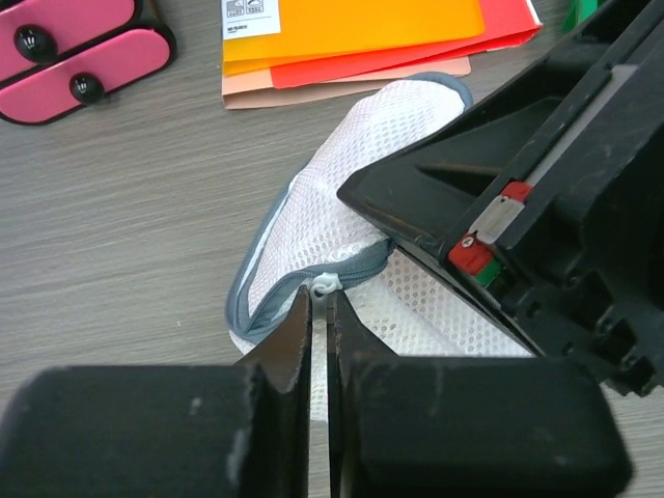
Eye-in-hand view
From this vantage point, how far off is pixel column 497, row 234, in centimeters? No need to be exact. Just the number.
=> 7
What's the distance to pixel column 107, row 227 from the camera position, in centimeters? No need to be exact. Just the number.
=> 40
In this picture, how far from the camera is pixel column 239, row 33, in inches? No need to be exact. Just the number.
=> 14
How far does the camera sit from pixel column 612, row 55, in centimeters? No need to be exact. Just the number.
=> 8
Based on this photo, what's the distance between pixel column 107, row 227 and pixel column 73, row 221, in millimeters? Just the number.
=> 41
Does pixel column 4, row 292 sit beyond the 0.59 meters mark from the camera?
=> Nope
